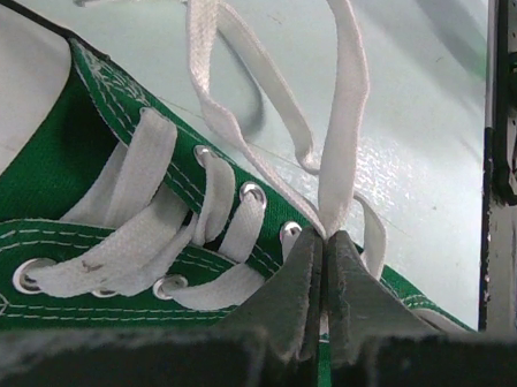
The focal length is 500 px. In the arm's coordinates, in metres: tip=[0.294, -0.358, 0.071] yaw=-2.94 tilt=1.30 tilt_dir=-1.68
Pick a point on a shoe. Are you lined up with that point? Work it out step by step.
Shoe: pixel (51, 211)
Where the gripper would land, going straight down: (202, 255)
Error right in the picture ≈ -0.069 m
Error up in the picture ≈ 0.001 m
Picture right, in the arm's axes = (cos(yaw), sin(yaw)) = (cos(-2.94), sin(-2.94)) = (-0.980, -0.200)
Picture up, in the arm's axes = (-sin(yaw), cos(yaw)) = (0.200, -0.980)
Move = error right × picture right + error up × picture up = -0.069 × (-0.980, -0.200) + 0.001 × (0.200, -0.980) = (0.068, 0.013) m
New position = tip + move = (0.294, -0.358) + (0.068, 0.013) = (0.362, -0.345) m
Length of the move = √(0.068² + 0.013²) = 0.069 m
Lined up (within 0.02 m)? 0.069 ≥ 0.02, so no
